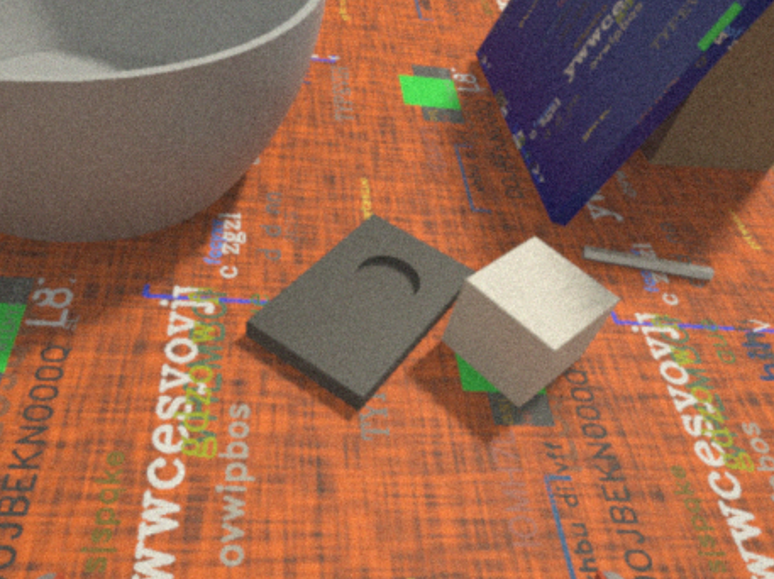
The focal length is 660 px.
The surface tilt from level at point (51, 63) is 0°.
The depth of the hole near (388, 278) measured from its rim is 0.4 cm.
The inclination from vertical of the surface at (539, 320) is 90°.
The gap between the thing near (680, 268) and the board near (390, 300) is 6.1 cm.
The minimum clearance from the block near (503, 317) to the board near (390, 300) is 0.6 cm.
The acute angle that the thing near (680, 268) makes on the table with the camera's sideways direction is 3°.
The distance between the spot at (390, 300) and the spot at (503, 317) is 5.3 cm.
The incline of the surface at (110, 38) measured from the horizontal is 57°.
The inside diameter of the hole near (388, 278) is 2.7 cm.
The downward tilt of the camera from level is 44°.
